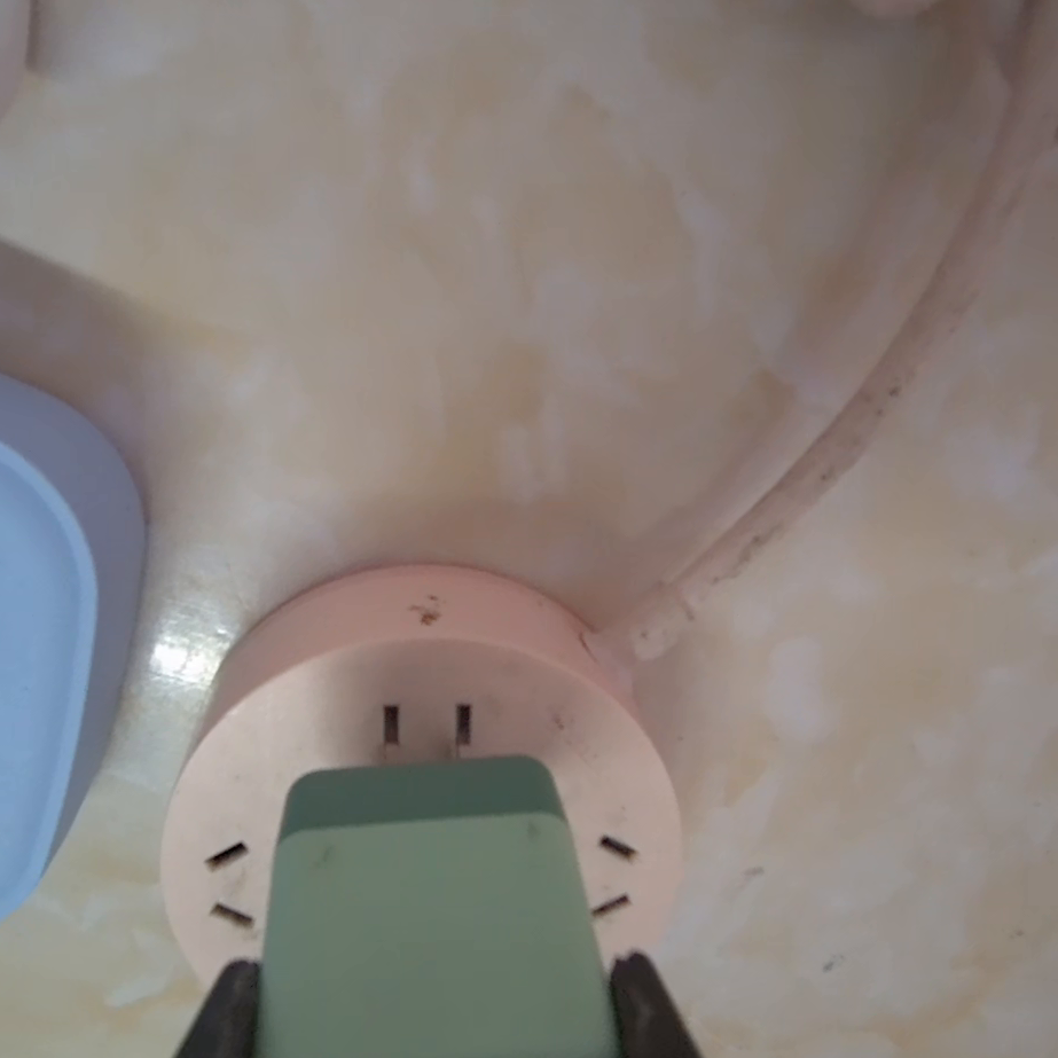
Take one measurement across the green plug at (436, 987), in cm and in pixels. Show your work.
Physical span ≈ 3.8 cm
Edge pixels: (261, 1001), (603, 975)
Span in pixels = √((603 − 261)² + (1001 − 975)²) = 343 px
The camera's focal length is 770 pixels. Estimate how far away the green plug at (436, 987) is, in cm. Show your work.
Depth = focal length × physical span ÷ span in pixels = 770 × 3.8 ÷ 343 = 8.5 cm
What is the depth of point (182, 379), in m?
0.14
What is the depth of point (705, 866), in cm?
18.7
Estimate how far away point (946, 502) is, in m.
0.15
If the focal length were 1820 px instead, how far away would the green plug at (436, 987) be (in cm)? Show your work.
Depth = focal length × physical span ÷ span in pixels = 1820 × 3.8 ÷ 343 = 20.2 cm
